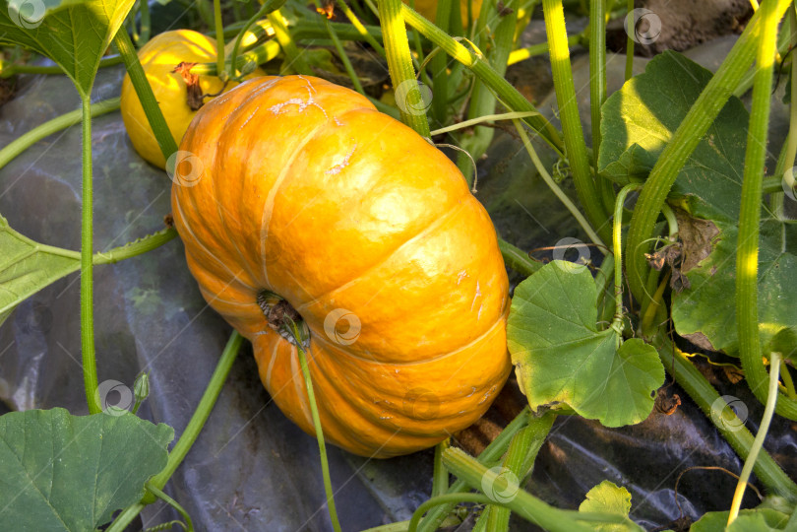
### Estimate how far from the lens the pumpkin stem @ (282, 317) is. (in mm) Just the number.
923

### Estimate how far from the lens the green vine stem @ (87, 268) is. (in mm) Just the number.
869

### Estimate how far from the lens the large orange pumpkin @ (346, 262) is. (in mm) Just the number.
835

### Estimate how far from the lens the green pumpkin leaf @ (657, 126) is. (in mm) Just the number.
881

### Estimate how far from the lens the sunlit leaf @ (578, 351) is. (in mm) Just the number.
837

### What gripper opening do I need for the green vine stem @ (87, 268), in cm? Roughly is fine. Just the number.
1

